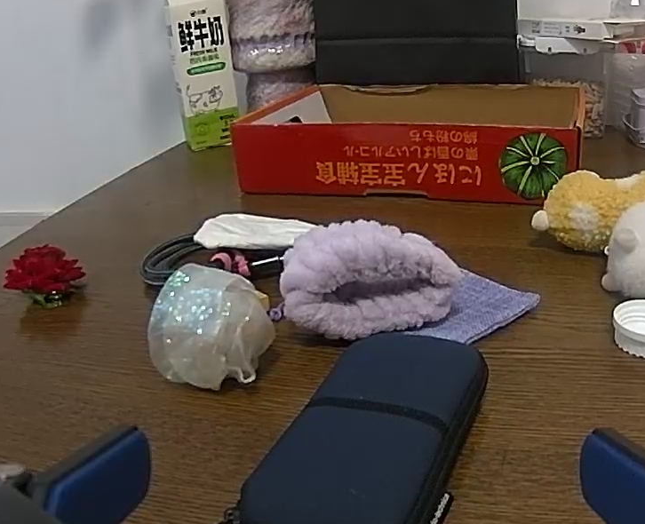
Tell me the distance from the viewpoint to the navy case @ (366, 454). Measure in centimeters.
25.1 centimeters

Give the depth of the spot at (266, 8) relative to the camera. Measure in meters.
0.811 meters

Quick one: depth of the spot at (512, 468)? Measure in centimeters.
27.0 centimeters

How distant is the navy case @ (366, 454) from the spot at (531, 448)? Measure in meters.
0.082 meters

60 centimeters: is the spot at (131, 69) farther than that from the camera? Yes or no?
Yes

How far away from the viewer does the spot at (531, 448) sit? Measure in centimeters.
27.9 centimeters

